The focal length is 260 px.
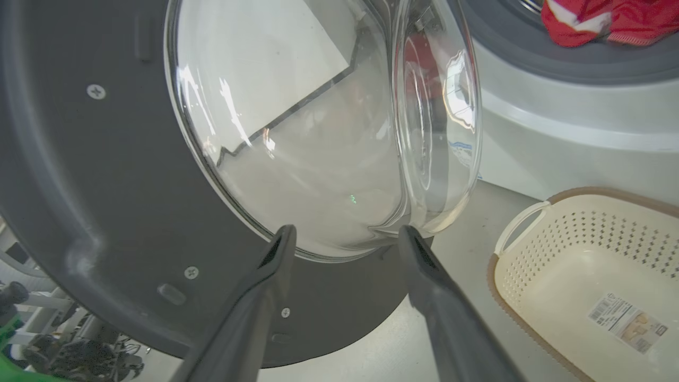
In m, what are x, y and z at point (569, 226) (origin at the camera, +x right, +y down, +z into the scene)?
(0.354, 0.051, 0.381)

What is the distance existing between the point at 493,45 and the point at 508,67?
0.126ft

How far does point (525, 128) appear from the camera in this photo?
1.180ft

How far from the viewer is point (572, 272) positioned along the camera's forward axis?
0.422 metres

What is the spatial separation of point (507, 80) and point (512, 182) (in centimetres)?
18.8

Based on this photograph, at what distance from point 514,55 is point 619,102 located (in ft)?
0.462

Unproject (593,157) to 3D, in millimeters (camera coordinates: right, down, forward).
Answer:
(320, -45, 308)

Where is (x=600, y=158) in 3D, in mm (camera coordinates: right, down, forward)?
(324, -43, 302)

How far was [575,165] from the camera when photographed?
332mm

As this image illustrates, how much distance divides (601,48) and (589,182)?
164mm

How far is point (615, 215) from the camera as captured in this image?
32.4 centimetres

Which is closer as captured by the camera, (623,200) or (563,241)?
(623,200)

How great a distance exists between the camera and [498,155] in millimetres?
428

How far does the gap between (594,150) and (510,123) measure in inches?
4.16

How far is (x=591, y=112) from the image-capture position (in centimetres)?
28.5

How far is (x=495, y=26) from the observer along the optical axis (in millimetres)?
344

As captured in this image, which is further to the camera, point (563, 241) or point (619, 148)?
point (563, 241)

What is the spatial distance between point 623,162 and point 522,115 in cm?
12.5

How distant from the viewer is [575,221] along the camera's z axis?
373mm

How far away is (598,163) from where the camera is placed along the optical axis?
30.7 cm

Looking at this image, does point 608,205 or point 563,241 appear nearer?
point 608,205
